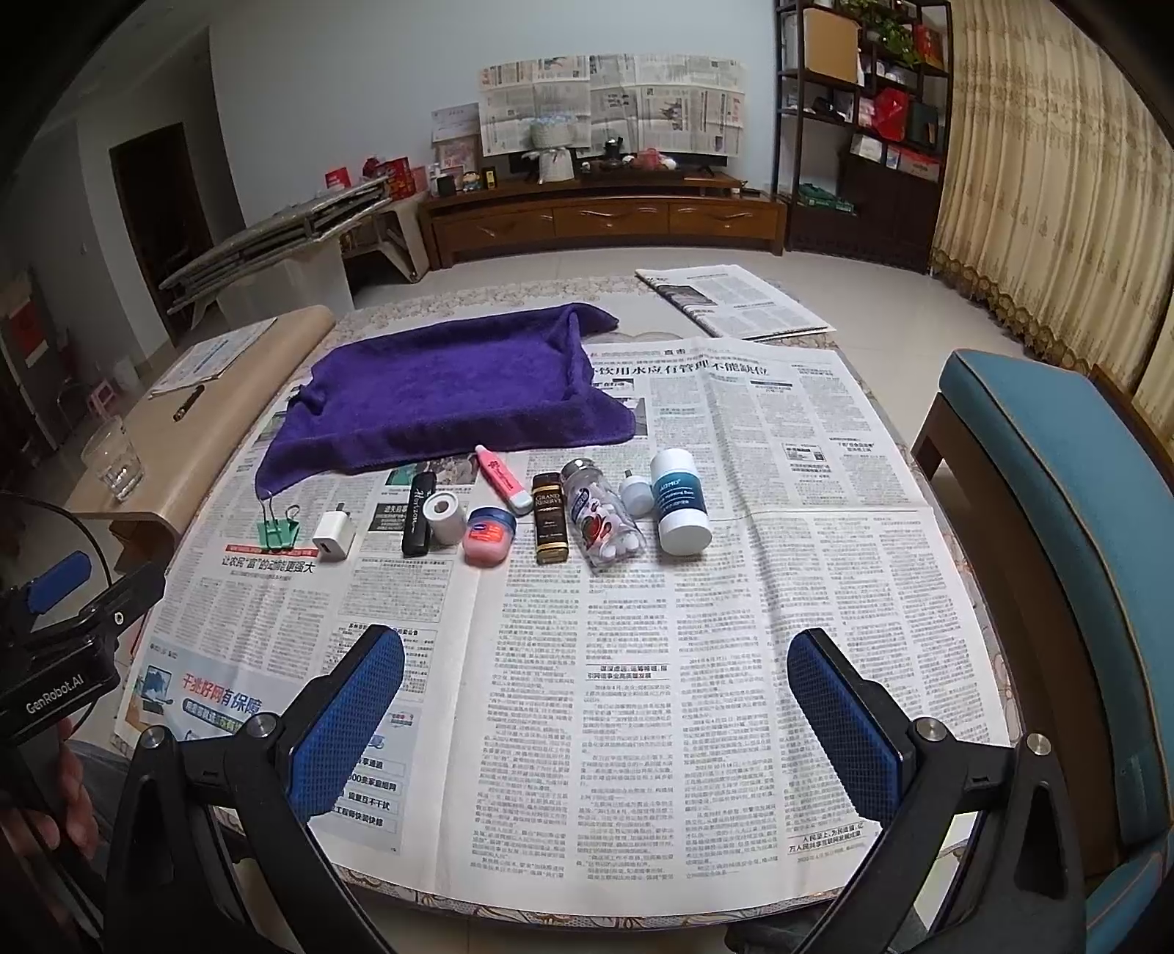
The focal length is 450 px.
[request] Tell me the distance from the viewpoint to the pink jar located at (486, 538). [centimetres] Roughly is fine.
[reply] Roughly 31 cm
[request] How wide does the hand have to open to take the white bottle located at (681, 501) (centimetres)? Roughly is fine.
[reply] Roughly 4 cm
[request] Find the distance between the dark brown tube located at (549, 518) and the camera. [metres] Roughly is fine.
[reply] Roughly 0.33 m
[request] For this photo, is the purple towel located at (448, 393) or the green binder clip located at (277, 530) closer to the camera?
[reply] The green binder clip
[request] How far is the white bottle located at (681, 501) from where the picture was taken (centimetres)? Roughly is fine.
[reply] Roughly 30 cm
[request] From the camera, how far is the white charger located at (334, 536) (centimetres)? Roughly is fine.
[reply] Roughly 31 cm
